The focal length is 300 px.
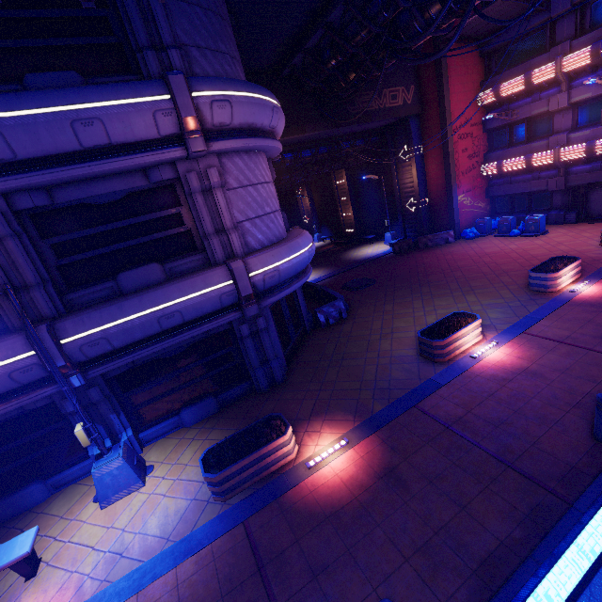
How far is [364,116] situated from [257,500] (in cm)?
2124

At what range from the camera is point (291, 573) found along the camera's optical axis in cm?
527

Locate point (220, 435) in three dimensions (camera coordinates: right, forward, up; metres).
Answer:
(-2.41, 9.02, -4.05)

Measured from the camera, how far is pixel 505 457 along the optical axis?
6227 mm

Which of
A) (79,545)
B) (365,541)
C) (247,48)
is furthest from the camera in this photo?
(247,48)

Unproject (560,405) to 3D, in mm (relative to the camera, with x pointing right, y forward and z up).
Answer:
(6067, 7047, -2455)

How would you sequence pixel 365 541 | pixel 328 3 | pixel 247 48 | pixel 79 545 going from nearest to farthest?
pixel 365 541
pixel 79 545
pixel 328 3
pixel 247 48

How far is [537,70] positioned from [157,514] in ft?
90.9

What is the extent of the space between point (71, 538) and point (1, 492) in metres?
3.03

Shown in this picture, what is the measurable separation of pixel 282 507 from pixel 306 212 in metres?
37.1

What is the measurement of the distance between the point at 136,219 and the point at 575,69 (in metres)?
24.0

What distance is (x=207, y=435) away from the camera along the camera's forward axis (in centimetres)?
917

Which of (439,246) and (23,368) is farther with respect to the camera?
(439,246)

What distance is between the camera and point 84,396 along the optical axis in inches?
323

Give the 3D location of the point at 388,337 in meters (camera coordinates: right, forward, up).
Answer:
(3.49, 11.93, -1.44)

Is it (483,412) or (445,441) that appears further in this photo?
(483,412)

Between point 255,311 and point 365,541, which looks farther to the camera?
point 255,311

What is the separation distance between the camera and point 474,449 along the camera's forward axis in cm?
657

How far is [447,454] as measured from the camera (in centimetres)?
661

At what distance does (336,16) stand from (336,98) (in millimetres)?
4854

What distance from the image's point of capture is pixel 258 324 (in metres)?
10.0

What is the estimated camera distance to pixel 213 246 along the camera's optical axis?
8.90 metres

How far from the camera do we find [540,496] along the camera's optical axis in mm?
5410
